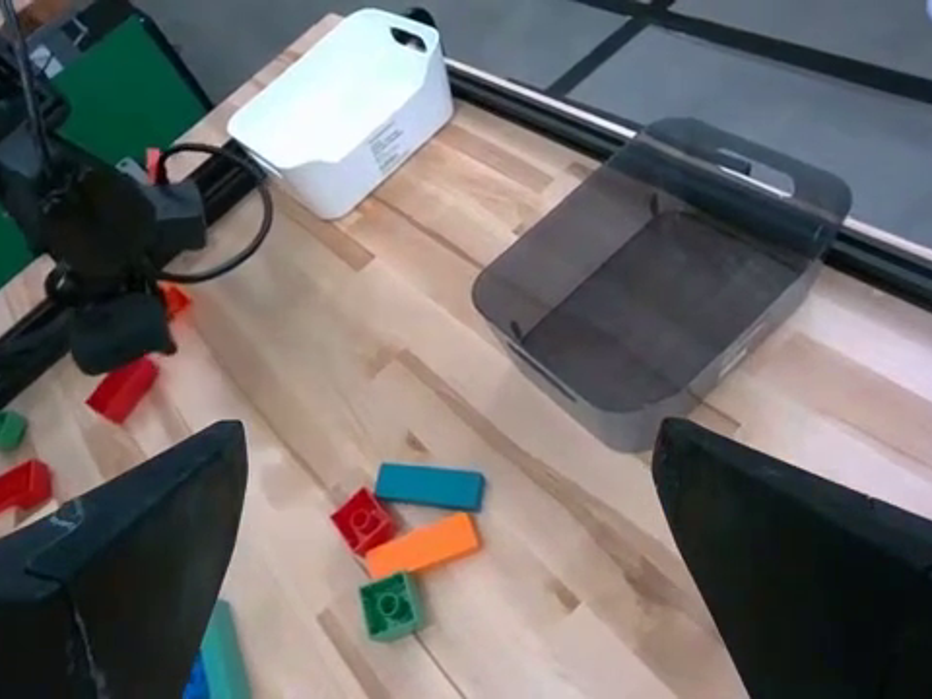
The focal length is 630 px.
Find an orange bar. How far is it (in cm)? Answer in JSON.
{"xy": [439, 542], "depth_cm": 39.8}
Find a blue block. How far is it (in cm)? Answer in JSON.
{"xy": [432, 486], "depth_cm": 42.0}
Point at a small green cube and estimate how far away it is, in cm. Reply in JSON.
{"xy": [393, 608], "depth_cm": 38.7}
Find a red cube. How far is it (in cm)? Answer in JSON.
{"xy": [362, 521], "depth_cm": 42.3}
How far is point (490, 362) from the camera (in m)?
0.469
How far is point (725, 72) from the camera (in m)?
1.672
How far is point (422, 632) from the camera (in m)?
0.387
